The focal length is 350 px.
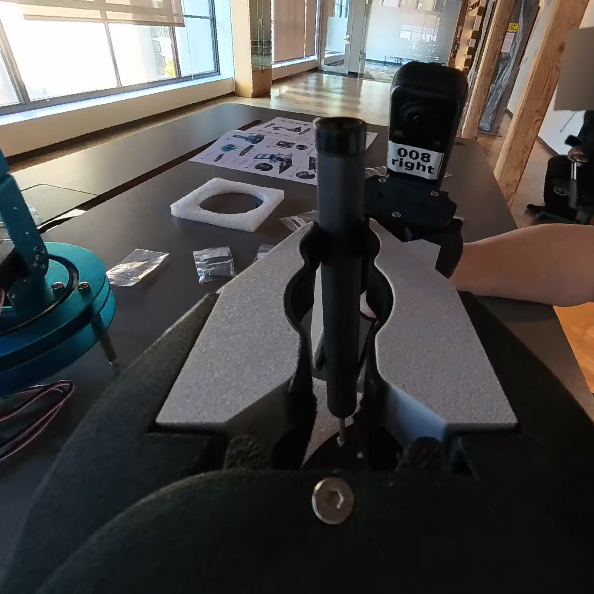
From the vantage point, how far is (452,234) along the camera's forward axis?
0.217 metres

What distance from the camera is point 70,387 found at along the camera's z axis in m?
0.274

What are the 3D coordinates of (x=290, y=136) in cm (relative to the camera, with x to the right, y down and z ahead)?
(-0.7, -37.3, 76.7)

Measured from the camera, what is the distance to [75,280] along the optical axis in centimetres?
25.7

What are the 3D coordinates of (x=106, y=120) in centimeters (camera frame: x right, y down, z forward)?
(-204.7, -201.3, 401.0)

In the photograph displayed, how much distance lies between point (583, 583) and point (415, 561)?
0.020 metres

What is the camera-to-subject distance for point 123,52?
4229 mm

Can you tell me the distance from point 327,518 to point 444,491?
1.7 centimetres

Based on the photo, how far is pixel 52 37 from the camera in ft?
11.544

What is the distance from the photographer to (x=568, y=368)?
29.0cm

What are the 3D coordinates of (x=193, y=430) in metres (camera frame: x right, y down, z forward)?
(-0.017, 0.023, 0.070)

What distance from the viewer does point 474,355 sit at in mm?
74

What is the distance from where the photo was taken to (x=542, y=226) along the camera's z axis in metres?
0.338

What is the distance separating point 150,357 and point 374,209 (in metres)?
0.185

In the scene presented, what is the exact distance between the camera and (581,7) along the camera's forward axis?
1.734m

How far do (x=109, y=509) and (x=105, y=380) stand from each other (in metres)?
0.253
